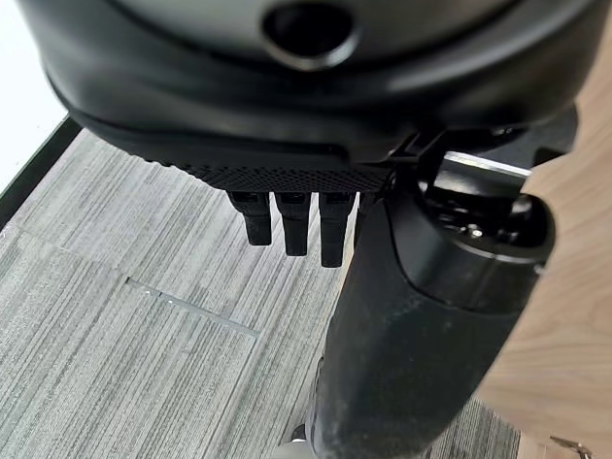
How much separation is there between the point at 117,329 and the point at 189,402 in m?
0.177

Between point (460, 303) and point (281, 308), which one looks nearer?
point (460, 303)

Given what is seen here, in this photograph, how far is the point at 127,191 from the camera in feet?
1.975

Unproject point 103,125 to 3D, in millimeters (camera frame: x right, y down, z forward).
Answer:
(-37, -19, 57)

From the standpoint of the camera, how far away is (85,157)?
632 mm

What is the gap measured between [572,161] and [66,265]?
27.63 inches

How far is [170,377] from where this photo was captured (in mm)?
484

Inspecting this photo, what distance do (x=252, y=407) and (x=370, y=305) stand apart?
1.598ft

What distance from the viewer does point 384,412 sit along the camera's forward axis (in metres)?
0.076

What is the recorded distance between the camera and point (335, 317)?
0.085 metres

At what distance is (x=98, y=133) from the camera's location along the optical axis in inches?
2.37

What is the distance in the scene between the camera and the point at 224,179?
0.288 feet

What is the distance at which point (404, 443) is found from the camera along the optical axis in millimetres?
80

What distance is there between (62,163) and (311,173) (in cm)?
75.0

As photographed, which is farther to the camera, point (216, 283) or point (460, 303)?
point (216, 283)

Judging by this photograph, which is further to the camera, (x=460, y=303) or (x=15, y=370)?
(x=15, y=370)

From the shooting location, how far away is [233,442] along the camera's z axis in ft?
1.473

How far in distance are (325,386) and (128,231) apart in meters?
0.593

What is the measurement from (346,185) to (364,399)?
0.059m

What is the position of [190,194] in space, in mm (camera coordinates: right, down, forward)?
(-227, -68, 597)

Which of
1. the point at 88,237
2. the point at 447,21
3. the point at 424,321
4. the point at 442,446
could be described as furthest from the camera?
the point at 88,237

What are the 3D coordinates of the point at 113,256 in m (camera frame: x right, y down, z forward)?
(-0.353, 0.051, 0.557)

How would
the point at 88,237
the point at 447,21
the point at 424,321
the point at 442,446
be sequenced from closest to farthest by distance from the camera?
the point at 447,21 < the point at 424,321 < the point at 442,446 < the point at 88,237
